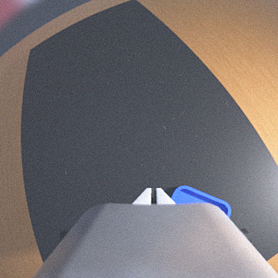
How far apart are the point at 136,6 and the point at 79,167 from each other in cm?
84.2

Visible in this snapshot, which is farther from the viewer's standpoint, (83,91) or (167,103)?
(83,91)

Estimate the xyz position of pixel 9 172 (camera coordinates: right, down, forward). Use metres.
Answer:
(-1.560, 0.397, 1.698)

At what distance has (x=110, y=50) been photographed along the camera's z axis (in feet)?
2.041

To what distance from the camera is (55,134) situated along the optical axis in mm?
519

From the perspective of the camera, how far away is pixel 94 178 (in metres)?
0.434

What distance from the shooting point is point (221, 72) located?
1.577 m

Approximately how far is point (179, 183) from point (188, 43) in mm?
1981

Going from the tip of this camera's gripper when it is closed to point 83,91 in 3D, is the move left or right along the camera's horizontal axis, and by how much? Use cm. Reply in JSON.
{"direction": "left", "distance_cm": 20.1}

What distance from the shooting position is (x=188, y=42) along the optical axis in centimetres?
184.6

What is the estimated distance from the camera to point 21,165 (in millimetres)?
1690

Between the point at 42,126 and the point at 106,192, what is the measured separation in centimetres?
33.7

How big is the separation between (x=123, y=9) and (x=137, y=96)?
621mm

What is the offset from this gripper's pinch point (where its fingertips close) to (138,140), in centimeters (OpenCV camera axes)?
(-1.3, -4.3, 29.6)

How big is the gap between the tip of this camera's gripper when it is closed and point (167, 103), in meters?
0.358

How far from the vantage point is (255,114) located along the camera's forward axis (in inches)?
52.31

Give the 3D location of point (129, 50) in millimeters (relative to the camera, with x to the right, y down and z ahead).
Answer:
(-39, -326, 596)

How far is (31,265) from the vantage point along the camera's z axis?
4.029ft

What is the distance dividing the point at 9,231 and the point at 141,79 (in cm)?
210.6

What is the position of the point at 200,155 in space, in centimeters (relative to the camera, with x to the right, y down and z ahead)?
(14.5, 3.9, 39.7)

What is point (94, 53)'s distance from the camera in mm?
639

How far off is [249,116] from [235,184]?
127.8 cm
